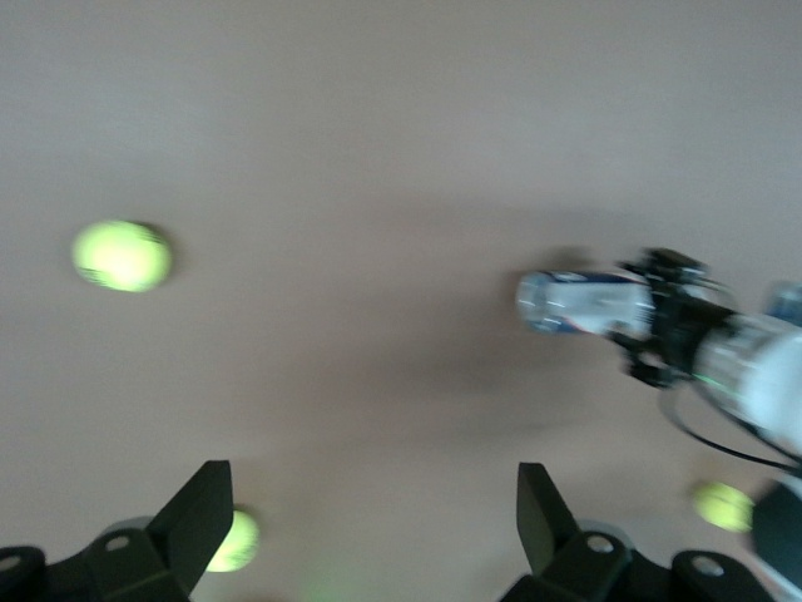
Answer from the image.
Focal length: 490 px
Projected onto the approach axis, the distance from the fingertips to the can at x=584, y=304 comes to 0.379m.
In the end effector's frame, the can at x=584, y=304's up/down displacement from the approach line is 0.032m up.
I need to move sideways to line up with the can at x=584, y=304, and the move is 0.209m right.
